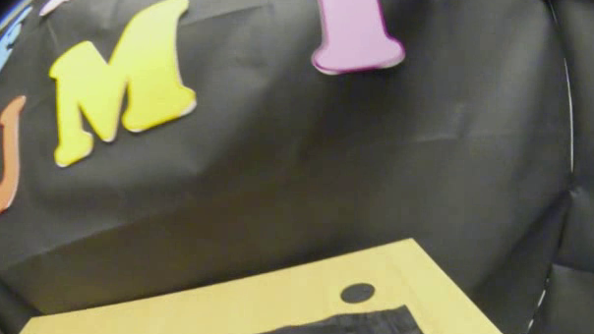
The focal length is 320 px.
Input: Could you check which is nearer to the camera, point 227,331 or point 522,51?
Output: Point 227,331
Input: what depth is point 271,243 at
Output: 576 mm
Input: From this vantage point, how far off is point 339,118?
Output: 541 mm
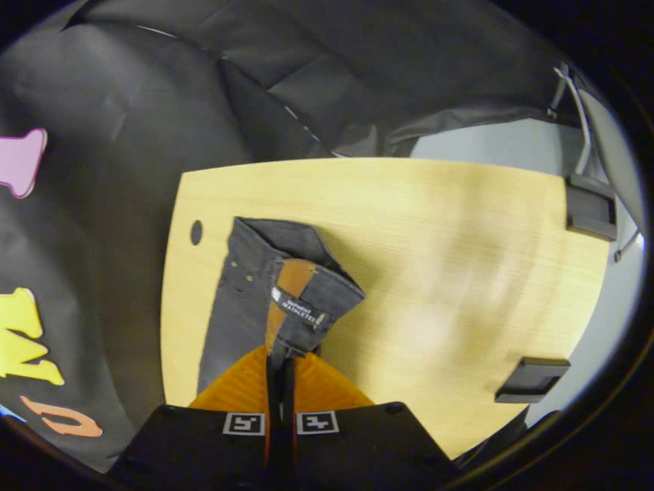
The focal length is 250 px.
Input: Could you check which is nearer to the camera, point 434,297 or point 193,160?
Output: Point 434,297
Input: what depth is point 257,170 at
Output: 363 mm
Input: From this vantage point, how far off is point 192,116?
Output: 464 mm
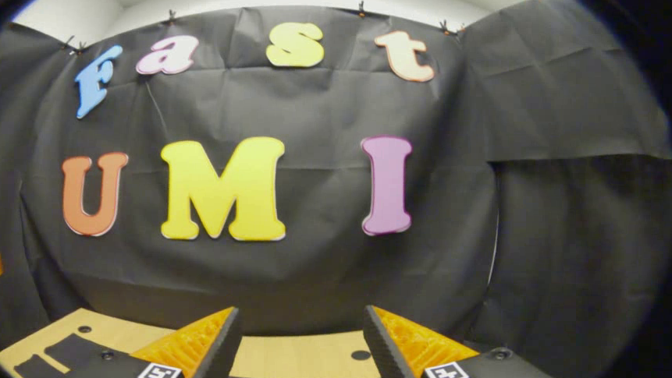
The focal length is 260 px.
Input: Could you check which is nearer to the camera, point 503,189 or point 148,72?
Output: Point 148,72
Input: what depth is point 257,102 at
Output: 686 mm
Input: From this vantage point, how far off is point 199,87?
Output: 643 mm
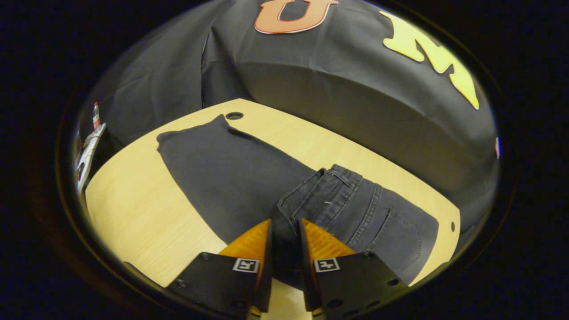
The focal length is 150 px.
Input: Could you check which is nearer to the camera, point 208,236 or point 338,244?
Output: Point 338,244
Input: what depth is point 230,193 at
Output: 184 mm
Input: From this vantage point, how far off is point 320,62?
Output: 277 mm
